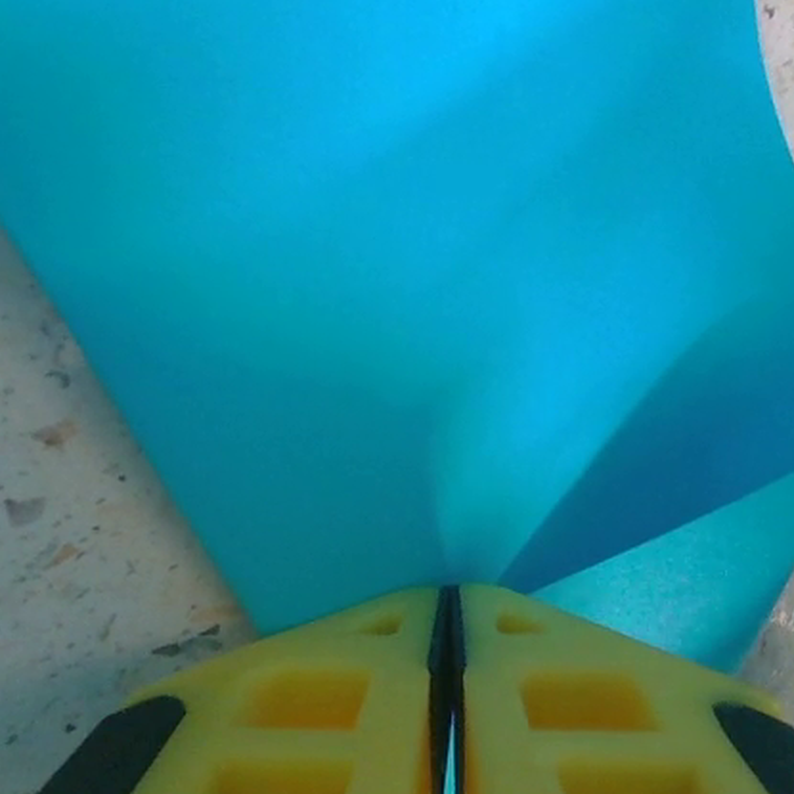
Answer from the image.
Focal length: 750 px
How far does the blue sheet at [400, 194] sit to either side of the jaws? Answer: 0.5 centimeters left.
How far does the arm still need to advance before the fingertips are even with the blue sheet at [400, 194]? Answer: 0.9 centimeters.
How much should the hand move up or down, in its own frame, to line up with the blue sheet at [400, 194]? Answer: 5.2 centimeters up.
